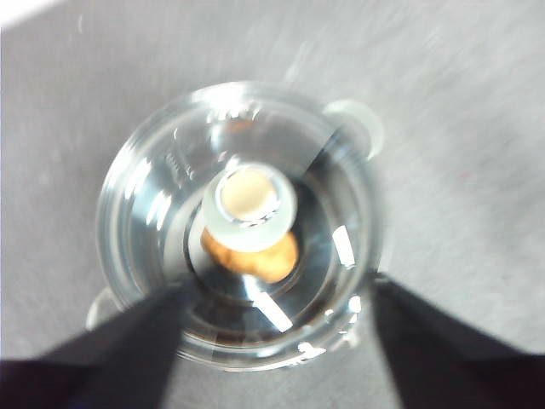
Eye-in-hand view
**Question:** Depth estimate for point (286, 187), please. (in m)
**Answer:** 0.30

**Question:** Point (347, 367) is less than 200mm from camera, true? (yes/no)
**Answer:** No

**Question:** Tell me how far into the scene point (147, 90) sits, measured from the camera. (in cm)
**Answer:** 51

